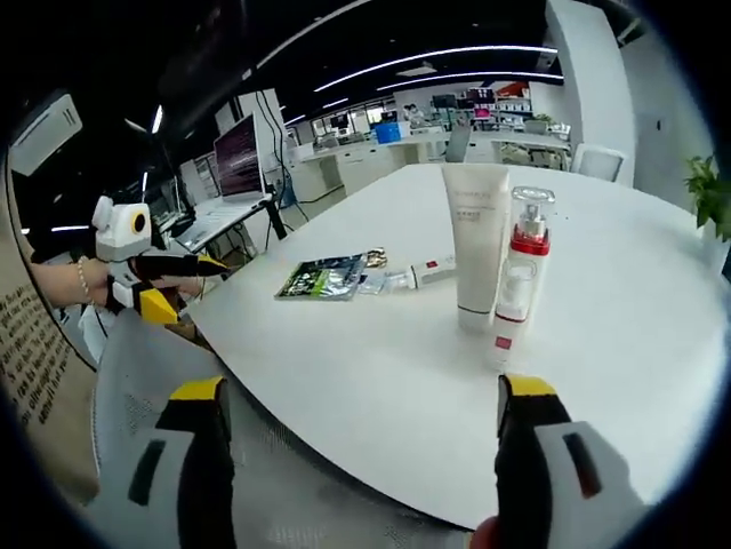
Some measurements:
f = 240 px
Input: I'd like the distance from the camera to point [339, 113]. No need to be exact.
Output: About 198 inches
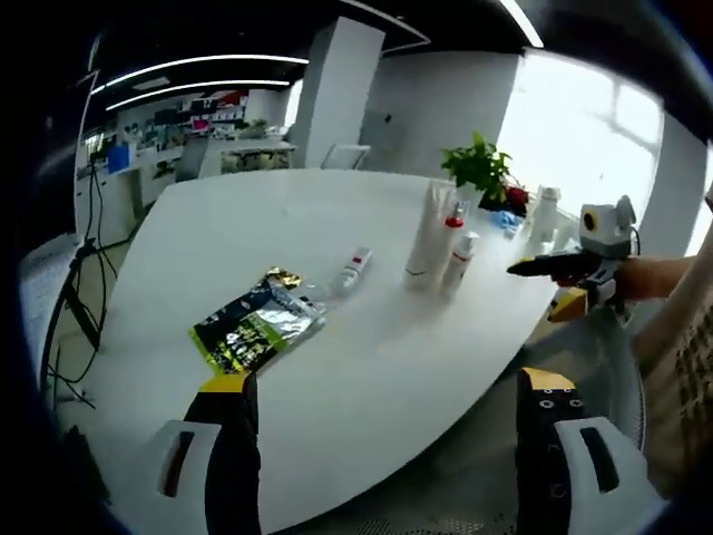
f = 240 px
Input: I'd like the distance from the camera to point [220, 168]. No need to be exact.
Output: About 67 inches
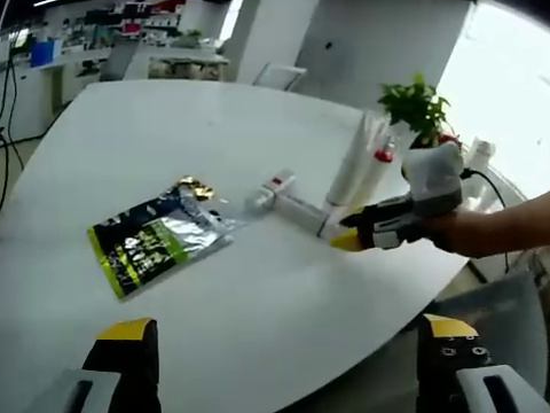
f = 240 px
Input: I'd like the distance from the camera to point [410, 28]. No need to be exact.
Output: About 72 inches
